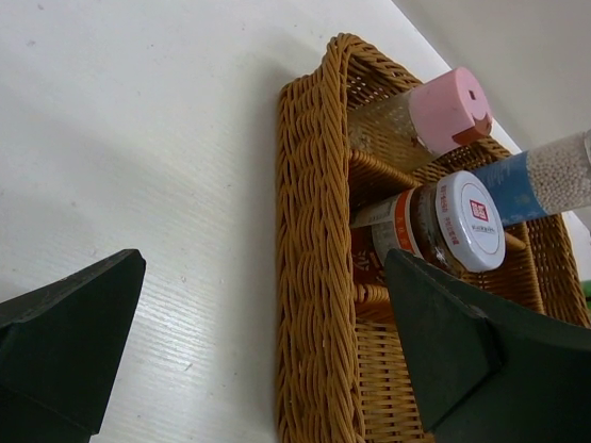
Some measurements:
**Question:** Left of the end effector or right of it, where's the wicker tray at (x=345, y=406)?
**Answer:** Right

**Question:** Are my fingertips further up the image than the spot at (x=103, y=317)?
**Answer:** Yes

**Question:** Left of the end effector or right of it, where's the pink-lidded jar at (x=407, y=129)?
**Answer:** Right

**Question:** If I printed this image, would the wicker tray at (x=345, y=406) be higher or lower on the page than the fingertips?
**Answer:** Lower

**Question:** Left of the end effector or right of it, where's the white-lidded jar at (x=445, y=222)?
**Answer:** Right

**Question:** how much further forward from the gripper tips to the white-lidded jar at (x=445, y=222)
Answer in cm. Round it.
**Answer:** 6 cm

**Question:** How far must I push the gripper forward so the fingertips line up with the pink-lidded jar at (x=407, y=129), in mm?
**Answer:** 129 mm

